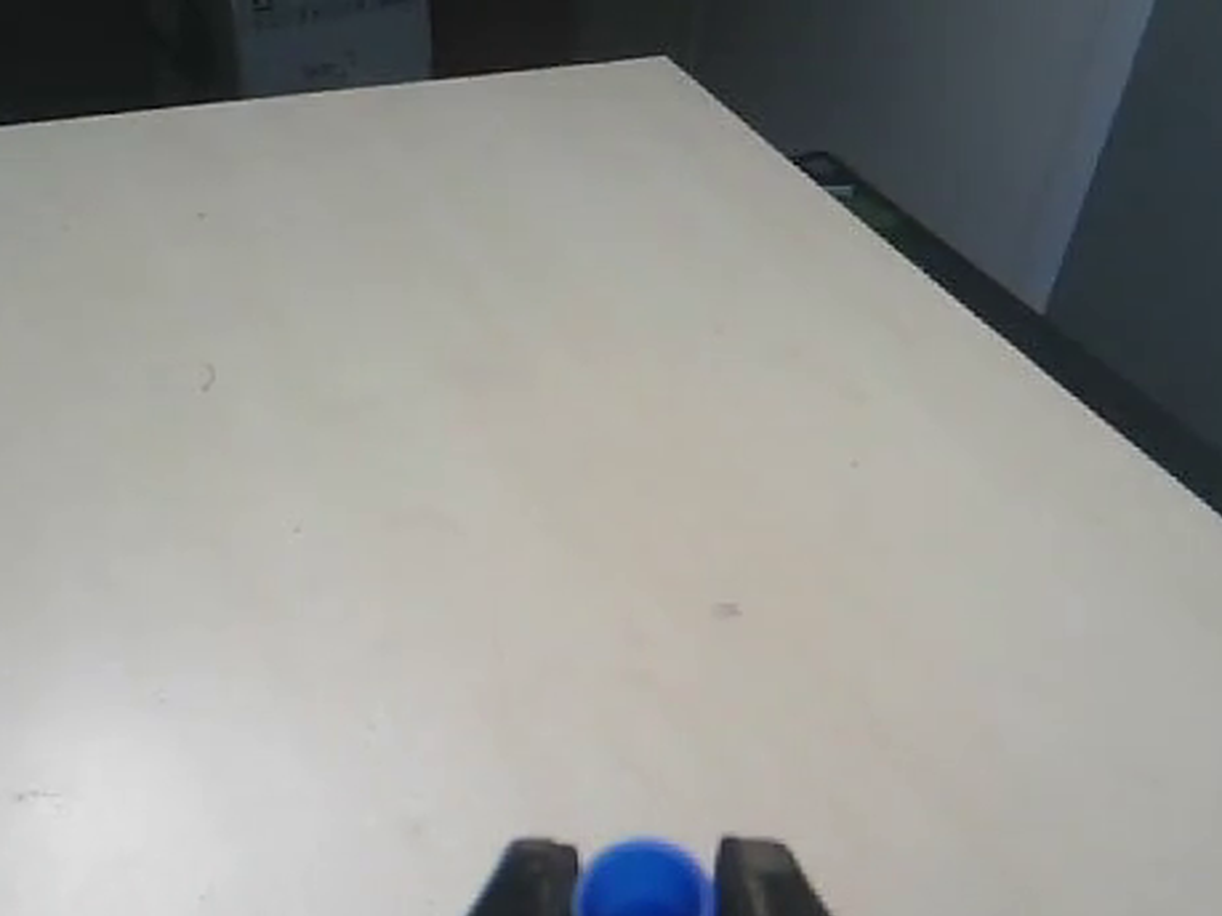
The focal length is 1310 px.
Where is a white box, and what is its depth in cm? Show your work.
Position in the image: (294, 46)
Endpoints: (235, 47), (429, 47)
Apparent span = 429 - 235 = 194 px
Actual span ≈ 19.4 cm
Distance = focal length * actual span / apparent span = 1310 * 19.4 / 194 = 131.0 cm
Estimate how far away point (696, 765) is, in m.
0.37
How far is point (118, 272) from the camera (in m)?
0.52
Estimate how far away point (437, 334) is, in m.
0.51
